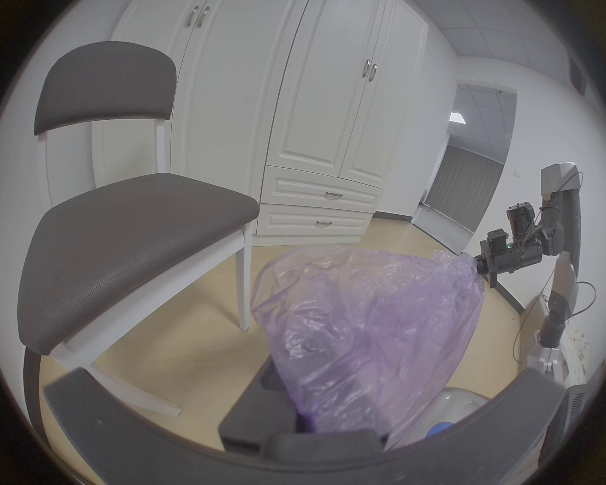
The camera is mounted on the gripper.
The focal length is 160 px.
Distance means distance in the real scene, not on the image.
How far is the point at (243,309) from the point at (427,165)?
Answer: about 2.70 meters
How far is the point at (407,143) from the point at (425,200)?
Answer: about 5.63 meters
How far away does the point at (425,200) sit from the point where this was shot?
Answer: about 5.59 meters
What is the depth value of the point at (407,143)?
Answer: about 1.49 meters
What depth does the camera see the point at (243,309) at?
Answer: about 0.43 meters
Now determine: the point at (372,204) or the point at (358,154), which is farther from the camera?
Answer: the point at (372,204)
